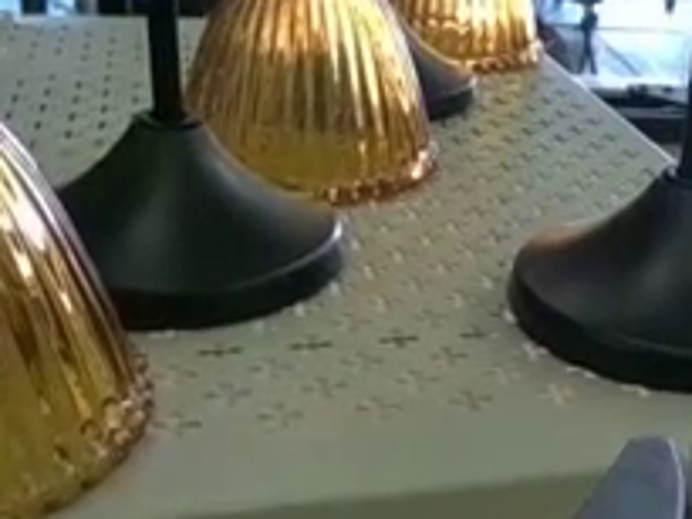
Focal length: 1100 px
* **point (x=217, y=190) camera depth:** 22.5 cm
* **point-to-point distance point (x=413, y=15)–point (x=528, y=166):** 11.3 cm
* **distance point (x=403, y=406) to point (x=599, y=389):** 3.6 cm
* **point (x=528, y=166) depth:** 30.6 cm
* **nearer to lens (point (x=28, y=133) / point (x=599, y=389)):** point (x=599, y=389)
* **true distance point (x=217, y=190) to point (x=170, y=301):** 2.5 cm
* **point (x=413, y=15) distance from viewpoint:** 39.8 cm
